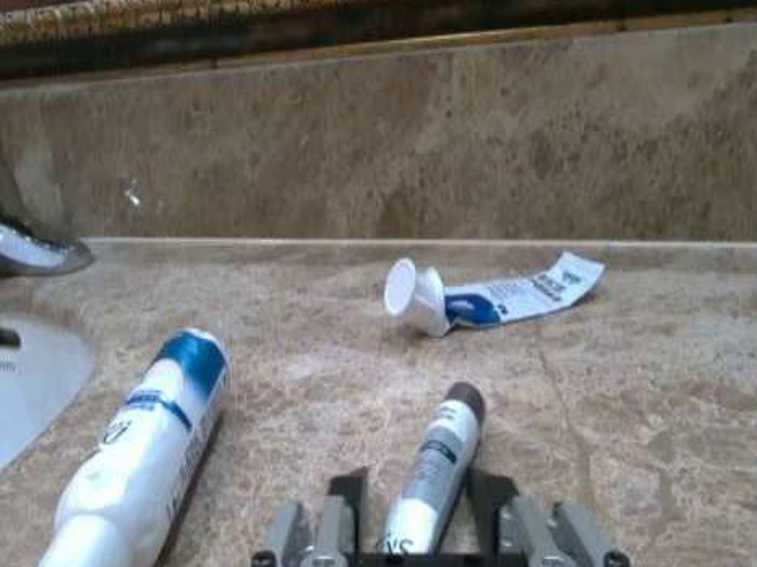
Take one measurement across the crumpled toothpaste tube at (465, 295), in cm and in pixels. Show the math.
Physical size ≈ 14.5 cm
Opposite edges: (383, 299), (593, 289)
Size in the image = √((593 - 383)² + (299 - 289)²) = 210 px
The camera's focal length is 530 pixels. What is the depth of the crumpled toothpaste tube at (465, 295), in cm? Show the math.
Depth = focal length · physical size / size in the image = 530 · 14.5 / 210 = 36.6 cm
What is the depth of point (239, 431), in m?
0.275
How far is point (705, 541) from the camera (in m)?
0.196
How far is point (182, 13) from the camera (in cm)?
46.3
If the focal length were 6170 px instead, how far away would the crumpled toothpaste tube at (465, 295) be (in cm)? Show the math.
Depth = focal length · physical size / size in the image = 6170 · 14.5 / 210 = 426.0 cm
